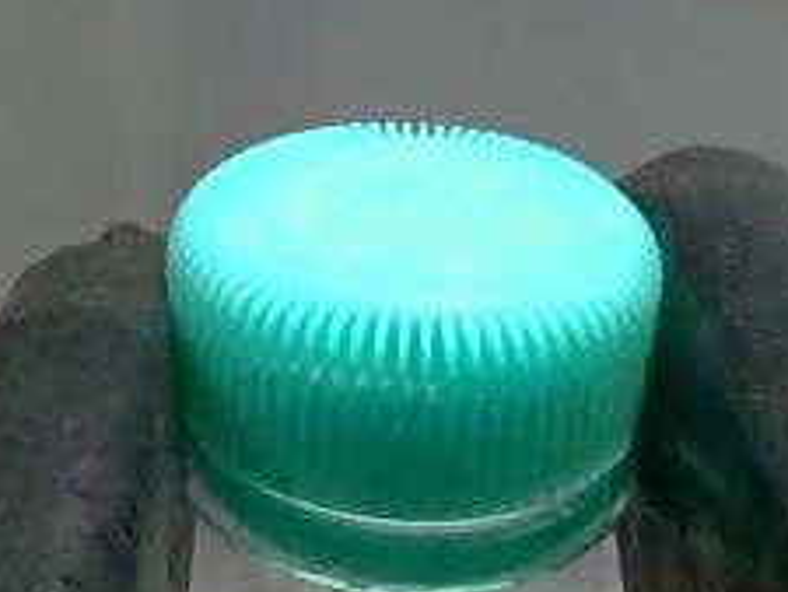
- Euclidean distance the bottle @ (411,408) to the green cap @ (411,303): 0.2 inches
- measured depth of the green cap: 3.0 inches
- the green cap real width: 1.0 inches
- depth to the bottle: 2.9 inches
